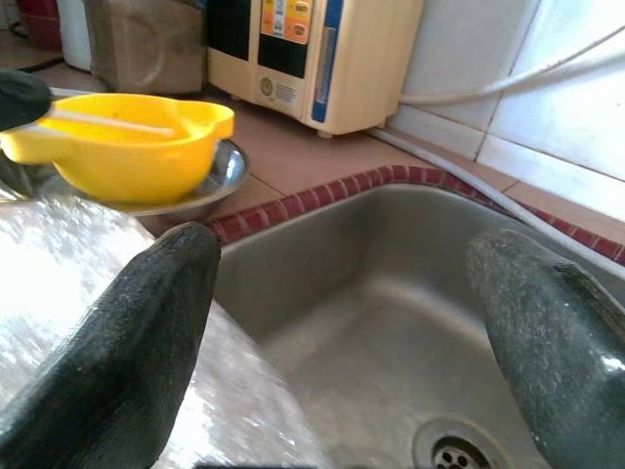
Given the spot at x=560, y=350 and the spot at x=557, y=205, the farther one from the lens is the spot at x=557, y=205.
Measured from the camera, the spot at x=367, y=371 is 375 mm away.
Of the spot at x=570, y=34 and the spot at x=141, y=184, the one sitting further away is the spot at x=570, y=34.
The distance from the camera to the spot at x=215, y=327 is 141 mm.
